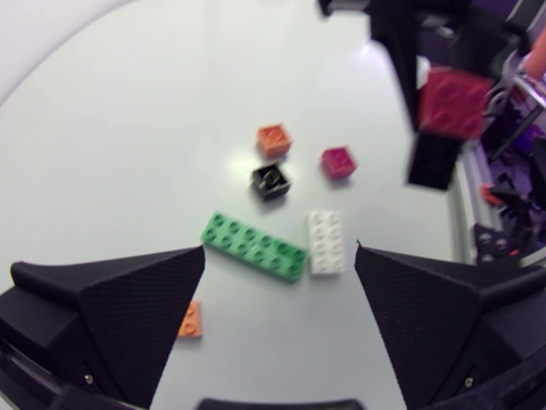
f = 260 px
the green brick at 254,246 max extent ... 10.1 cm
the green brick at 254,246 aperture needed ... 3.3 cm
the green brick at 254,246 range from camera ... 23.6 cm
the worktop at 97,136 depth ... 29.5 cm
